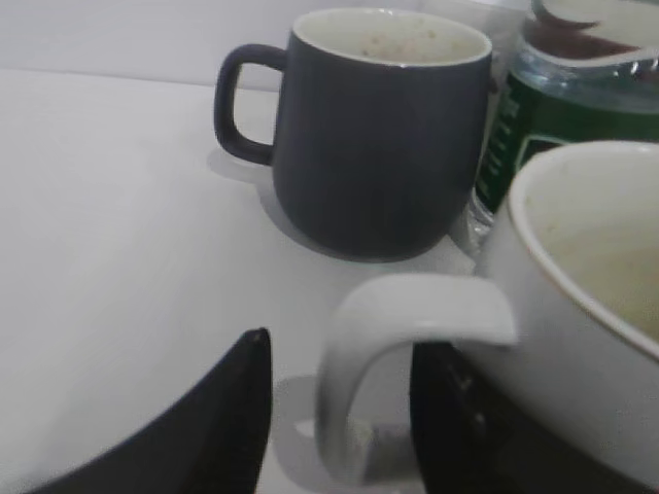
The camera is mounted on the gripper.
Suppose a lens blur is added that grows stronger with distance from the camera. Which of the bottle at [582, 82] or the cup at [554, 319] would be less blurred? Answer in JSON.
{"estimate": "the cup"}
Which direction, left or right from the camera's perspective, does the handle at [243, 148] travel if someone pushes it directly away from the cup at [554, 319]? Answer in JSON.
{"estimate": "left"}
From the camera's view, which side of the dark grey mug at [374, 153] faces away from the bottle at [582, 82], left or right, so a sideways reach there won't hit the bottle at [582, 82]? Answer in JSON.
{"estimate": "left"}
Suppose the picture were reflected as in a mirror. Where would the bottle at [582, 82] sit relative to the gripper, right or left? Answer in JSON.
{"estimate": "left"}
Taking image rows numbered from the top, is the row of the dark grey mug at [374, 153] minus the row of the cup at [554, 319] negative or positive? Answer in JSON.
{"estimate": "negative"}
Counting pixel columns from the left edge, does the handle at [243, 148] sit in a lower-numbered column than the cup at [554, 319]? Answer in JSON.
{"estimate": "yes"}
